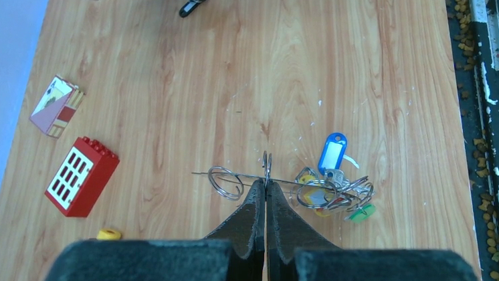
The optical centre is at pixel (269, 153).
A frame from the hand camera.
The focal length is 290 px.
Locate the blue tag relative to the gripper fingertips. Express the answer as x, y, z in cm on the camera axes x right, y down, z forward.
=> (7.1, -2.9, 15.2)
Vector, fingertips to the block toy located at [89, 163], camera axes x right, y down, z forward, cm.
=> (-24.4, -0.3, 24.4)
